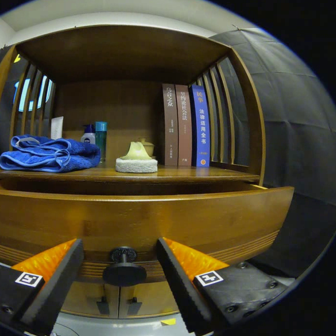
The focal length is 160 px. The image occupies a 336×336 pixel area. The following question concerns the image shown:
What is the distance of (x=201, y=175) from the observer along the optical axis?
26.0cm

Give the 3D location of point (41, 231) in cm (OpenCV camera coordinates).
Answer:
(-11.3, 6.9, 10.1)

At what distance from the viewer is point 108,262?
121mm

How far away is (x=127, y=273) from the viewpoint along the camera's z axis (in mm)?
94

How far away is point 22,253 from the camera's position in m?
0.09

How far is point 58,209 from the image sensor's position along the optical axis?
10.8cm

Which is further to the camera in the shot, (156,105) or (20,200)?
(156,105)

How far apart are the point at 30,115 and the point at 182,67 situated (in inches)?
20.03

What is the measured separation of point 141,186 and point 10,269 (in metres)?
0.20

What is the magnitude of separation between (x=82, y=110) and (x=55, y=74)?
7.88 inches

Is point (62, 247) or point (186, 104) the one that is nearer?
point (62, 247)

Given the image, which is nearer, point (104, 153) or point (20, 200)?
point (20, 200)

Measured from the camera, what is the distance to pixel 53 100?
0.42 meters

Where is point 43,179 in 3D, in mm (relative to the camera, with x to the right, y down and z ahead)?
(-179, 18, 180)

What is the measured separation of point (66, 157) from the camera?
0.22 metres

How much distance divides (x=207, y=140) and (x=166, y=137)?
0.11m

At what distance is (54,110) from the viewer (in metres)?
0.45
